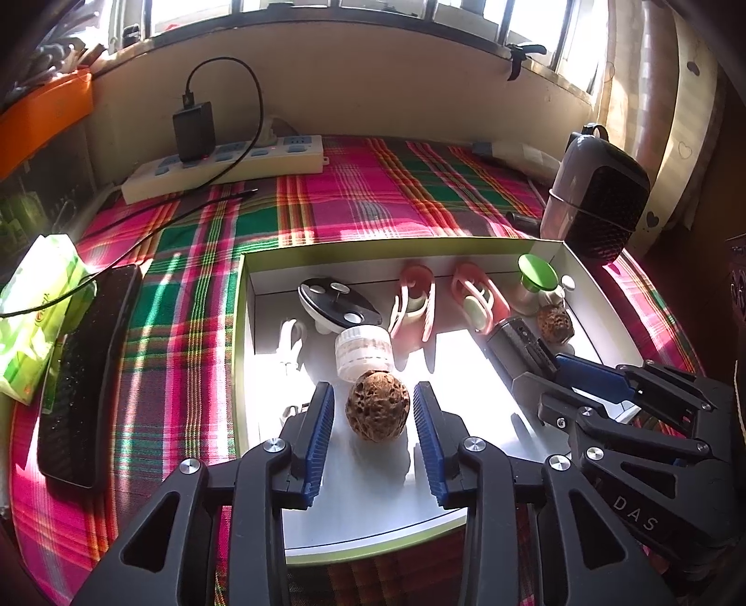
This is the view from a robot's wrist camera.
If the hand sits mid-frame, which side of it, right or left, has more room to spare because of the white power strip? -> Right
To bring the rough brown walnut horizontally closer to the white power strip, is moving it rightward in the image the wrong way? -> Yes
